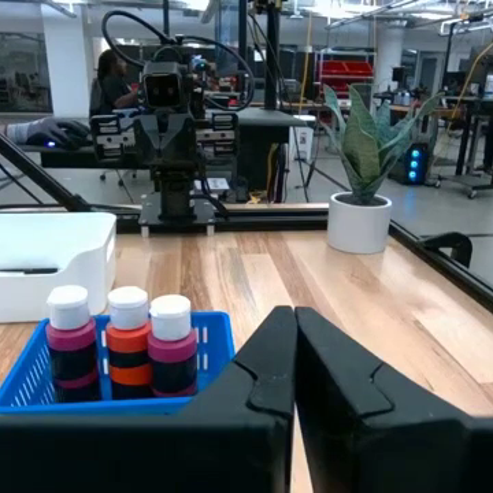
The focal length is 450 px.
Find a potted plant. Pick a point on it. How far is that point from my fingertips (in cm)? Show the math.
Where the fingertips would meet: at (296, 325), depth ~ 10.9 cm
Potted plant: at (369, 141), depth ~ 63.0 cm
Ahead = object depth - fingertip depth = 63.0 - 10.9 = 52.1 cm
Right of the fingertips ~ 15.4 cm
Down from the fingertips ~ -17.2 cm
Total distance = sqrt(ahead**2 + right**2 + down**2) = sqrt(52.1**2 + 15.4**2 + (-17.2)**2) = 57.0 cm
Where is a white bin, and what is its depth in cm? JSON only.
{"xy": [43, 240], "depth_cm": 56.5}
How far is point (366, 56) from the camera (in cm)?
398.0
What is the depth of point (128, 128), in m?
0.557
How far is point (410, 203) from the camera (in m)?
4.015
